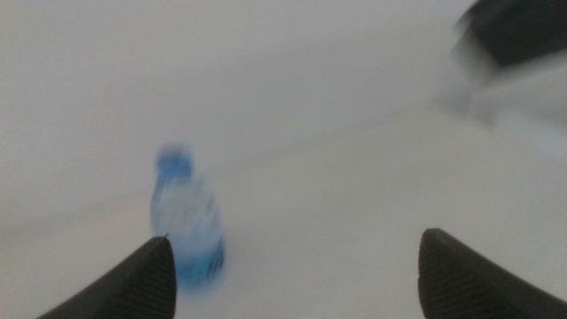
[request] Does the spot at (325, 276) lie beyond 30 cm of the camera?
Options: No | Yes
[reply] Yes
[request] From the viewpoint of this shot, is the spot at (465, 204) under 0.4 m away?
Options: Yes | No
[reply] No
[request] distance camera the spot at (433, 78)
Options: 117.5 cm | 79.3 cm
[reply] 79.3 cm
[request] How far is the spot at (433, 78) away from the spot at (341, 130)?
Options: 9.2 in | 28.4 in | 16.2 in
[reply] 9.2 in
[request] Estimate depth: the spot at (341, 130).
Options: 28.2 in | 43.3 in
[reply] 28.2 in
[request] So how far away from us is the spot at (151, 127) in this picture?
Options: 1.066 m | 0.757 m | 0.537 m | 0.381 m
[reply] 0.537 m
